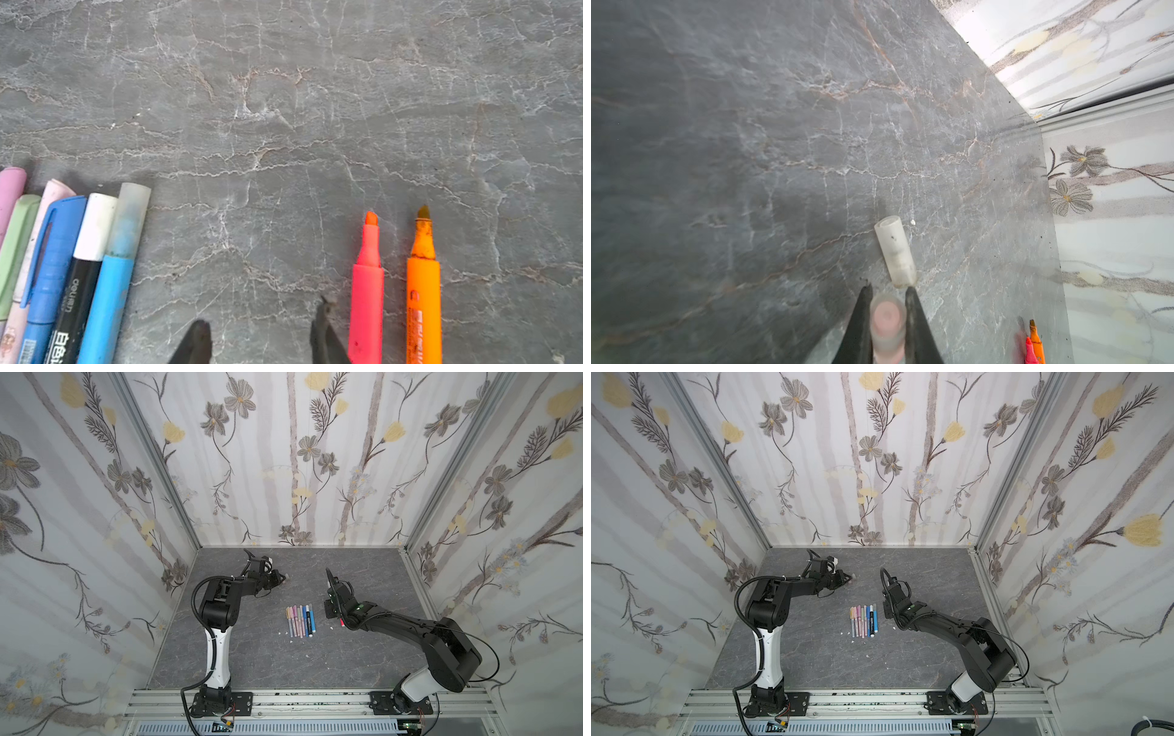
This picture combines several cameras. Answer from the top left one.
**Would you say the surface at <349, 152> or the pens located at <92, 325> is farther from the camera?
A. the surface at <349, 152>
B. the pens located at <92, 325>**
A. the surface at <349, 152>

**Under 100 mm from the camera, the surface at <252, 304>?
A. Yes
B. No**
B. No

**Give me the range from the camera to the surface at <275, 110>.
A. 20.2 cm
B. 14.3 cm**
A. 20.2 cm

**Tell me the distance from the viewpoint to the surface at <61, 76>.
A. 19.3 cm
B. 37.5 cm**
A. 19.3 cm

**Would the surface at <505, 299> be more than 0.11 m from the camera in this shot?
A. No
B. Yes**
B. Yes

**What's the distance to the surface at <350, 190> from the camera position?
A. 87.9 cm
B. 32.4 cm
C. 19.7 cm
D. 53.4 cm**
C. 19.7 cm

